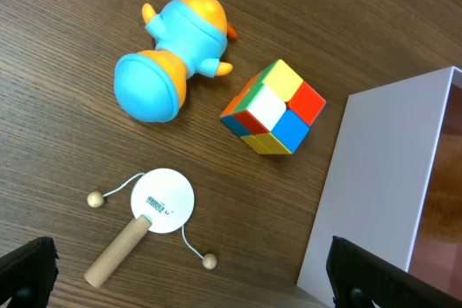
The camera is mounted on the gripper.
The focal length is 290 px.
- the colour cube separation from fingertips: 13 cm
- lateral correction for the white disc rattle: left
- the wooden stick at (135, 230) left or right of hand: left
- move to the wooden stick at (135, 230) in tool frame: left 4 cm; down 7 cm; forward 9 cm
